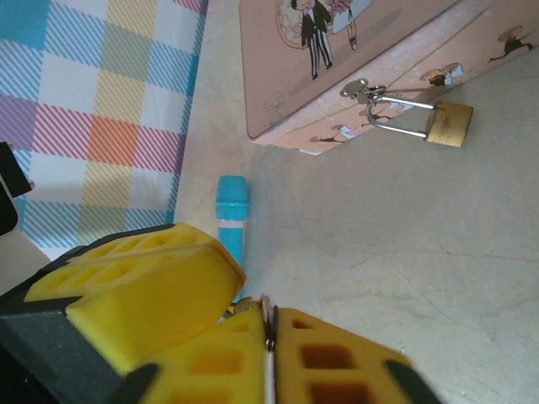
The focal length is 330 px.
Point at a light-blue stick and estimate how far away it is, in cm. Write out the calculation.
Location: (231, 215)
Opposite edges: (217, 220), (246, 220)
Size in pixels = 246 − 217 = 29 px
Physical size ≈ 3.8 cm
Distance from the camera = focal length × physical size / size in pixels = 330 × 3.8 / 29 = 43.2 cm
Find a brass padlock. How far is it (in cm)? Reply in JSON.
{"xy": [446, 124], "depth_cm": 23.8}
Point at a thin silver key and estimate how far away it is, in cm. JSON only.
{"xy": [267, 313], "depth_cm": 8.5}
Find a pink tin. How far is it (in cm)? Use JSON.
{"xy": [337, 67], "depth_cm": 23.9}
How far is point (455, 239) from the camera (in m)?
0.244
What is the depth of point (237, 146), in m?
0.504
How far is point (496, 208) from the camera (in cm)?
22.5
